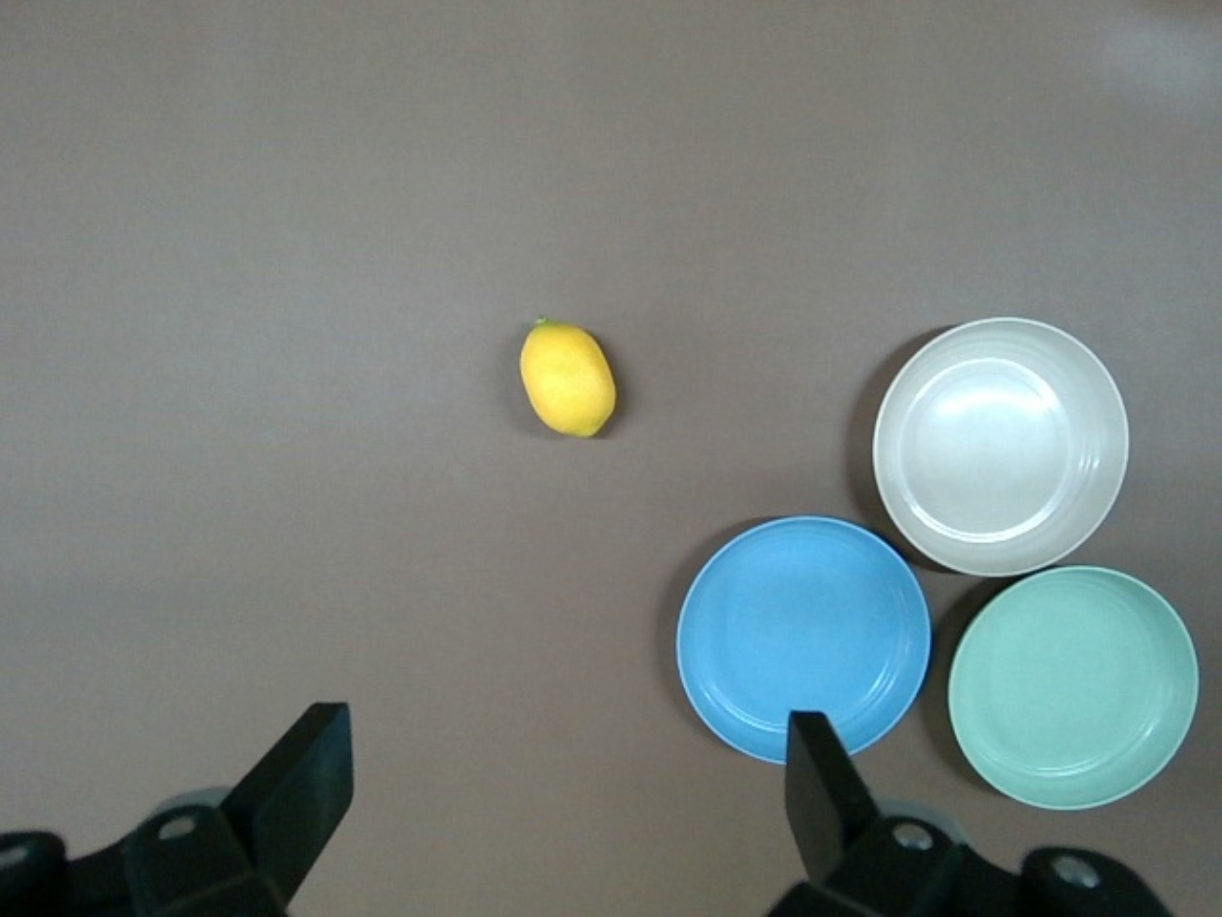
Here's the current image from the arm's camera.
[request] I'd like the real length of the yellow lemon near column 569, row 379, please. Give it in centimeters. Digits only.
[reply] 9.0
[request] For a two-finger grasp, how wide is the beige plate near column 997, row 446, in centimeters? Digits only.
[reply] 20.2
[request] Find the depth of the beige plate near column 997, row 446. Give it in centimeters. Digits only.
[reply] 57.8
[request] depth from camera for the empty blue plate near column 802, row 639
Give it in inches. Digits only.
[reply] 23.2
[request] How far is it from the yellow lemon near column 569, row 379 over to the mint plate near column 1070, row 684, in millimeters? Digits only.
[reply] 474
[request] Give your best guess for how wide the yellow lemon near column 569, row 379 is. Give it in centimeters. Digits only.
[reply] 6.1
